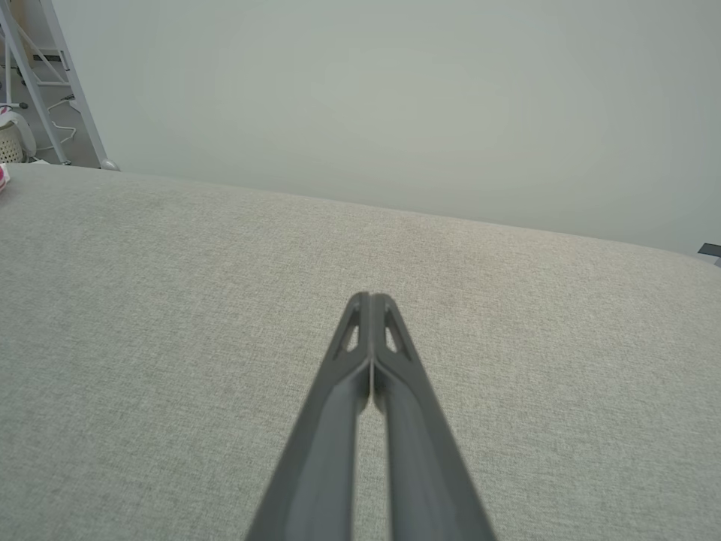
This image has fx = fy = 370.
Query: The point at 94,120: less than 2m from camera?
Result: yep
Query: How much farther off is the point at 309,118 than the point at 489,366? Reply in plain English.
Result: Just about 0.322m.
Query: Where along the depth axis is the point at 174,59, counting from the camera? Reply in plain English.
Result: Roughly 0.567m.
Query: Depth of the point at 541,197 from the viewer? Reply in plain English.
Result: Around 0.561m.
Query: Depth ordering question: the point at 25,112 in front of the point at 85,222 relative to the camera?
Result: nope
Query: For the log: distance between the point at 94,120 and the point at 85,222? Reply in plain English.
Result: ~0.468m
